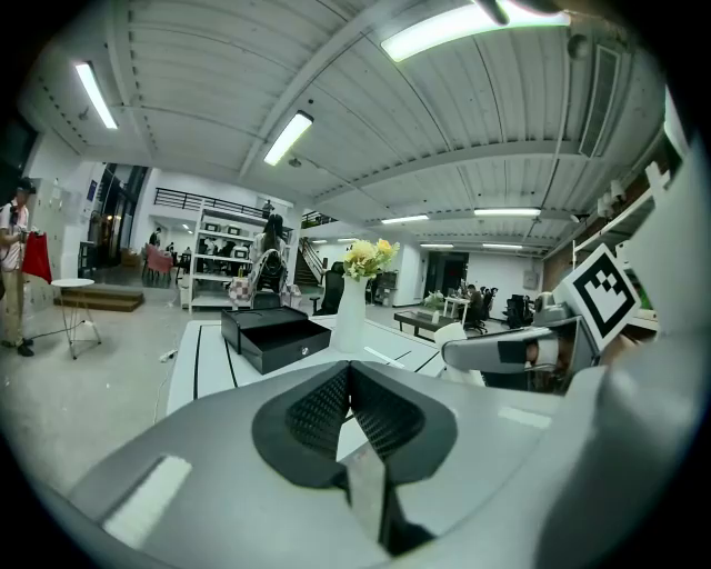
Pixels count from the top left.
[request] Which is more close to camera, the spot at <423, 272> or the spot at <473, 367>? Reply in plain English.
[reply] Comparing how far the spot at <423, 272> and the spot at <473, 367> are from the camera, the nearer is the spot at <473, 367>.
[request] Looking at this photo, what's the depth of the spot at <464, 167>? Reply in plain English.
[reply] The spot at <464, 167> has a depth from the camera of 2.01 meters.
[request] How far is the spot at <256, 316> away from the spot at <464, 167>? Reply in plain English.
[reply] The spot at <256, 316> and the spot at <464, 167> sit about 3.19 meters from each other.
[request] Which of these two is further from the camera: the spot at <256, 316>, the spot at <247, 247>? Reply in plain English.
[reply] Seen from the camera, of the spot at <256, 316> and the spot at <247, 247> the further one is the spot at <247, 247>.
